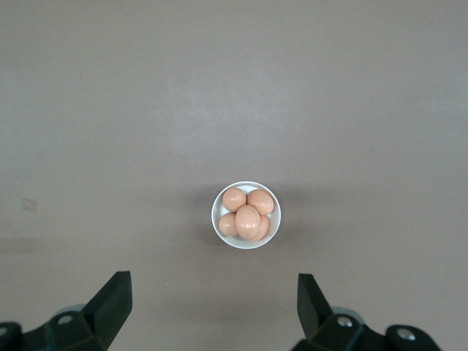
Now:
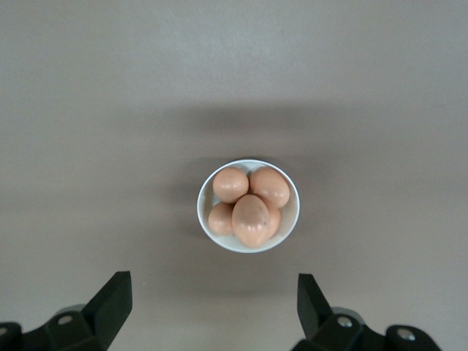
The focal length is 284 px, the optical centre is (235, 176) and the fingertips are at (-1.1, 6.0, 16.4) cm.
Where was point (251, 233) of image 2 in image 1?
[248, 229]
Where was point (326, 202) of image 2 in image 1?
[301, 215]
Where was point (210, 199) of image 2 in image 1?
[220, 211]
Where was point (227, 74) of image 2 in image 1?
[232, 130]
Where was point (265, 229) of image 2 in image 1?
[257, 227]
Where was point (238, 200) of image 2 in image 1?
[239, 208]
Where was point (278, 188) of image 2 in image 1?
[266, 201]
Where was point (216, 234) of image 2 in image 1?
[224, 234]
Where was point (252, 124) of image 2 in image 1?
[249, 161]
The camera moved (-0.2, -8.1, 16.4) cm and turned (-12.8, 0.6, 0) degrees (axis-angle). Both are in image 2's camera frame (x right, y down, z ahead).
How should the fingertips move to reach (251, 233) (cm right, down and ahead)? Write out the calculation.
Match in image 1: (248, 229)
Lens distortion: small
Corrected for the turn = (248, 229) rotated by (12.8, -0.6, 0) degrees = (245, 165)
Shift in y = 165 − 233 = -68 px
Pixels from centre = 165 − 176 = -11 px
Depth = (focal length × move down − pixels from centre × move ahead) ÷ shift = (284 × (-8.1) − (-11) × 16.4) ÷ (-68) = (-2300.4 − (-180.4)) ÷ (-68) = -2120 ÷ (-68) = 31.2 cm
Right of the camera = (x − centre x) × depth ÷ focal length = (251 − 235) × 31.2 ÷ 284 = 1.8 cm
Down from the camera = (y − centre y) × depth ÷ focal length = (233 − 176) × 31.2 ÷ 284 = 6.3 cm
Offset = (right, down, depth) − fingertips = (1.8, 6.3, 31.2) − (-1.1, 6.0, 16.4) = (2.9, 0.3, 14.8) cm
Between the fingers? no
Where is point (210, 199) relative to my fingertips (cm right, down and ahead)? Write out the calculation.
Match in image 1: (220, 211)
Lens distortion: small
Corrected for the turn = (220, 211) rotated by (12.8, -0.6, 0) degrees = (217, 147)
Shift in y = 147 − 199 = -52 px
Pixels from centre = 147 − 176 = -29 px
Depth = (focal length × move down − pixels from centre × move ahead) ÷ shift = (284 × (-8.1) − (-29) × 16.4) ÷ (-52) = (-2300.4 − (-475.6)) ÷ (-52) = -1824.8 ÷ (-52) = 35.1 cm
Right of the camera = (x − centre x) × depth ÷ focal length = (210 − 235) × 35.1 ÷ 284 = -3.1 cm
Down from the camera = (y − centre y) × depth ÷ focal length = (199 − 176) × 35.1 ÷ 284 = 2.8 cm
Offset = (right, down, depth) − fingertips = (-3.1, 2.8, 35.1) − (-1.1, 6.0, 16.4) = (-2.0, -3.2, 18.7) cm
Between the fingers? no
